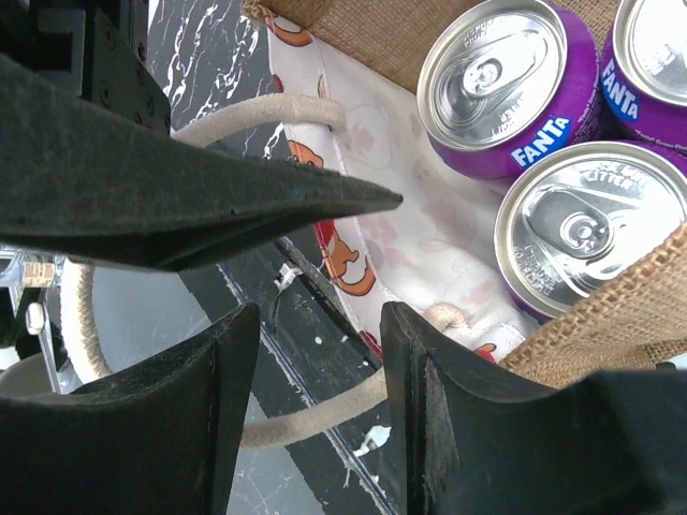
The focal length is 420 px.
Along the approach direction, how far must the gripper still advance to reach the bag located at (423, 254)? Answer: 4.1 centimeters.
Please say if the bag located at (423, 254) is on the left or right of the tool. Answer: Right.
